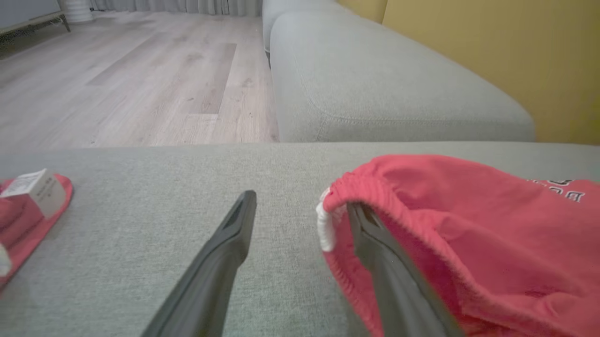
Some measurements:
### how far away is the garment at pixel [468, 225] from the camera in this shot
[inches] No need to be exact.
4

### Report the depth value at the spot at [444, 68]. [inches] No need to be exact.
23

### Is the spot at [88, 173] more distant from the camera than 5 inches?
yes

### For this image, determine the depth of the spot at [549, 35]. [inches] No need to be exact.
20

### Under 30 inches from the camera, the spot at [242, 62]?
no

